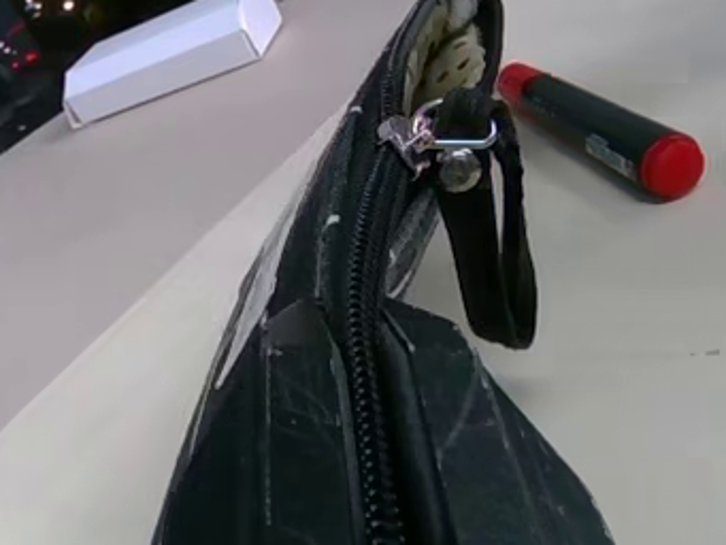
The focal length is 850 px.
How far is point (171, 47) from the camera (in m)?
0.615
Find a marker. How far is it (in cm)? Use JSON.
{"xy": [650, 154], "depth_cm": 22.8}
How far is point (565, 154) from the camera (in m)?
0.278
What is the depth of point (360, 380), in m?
0.078
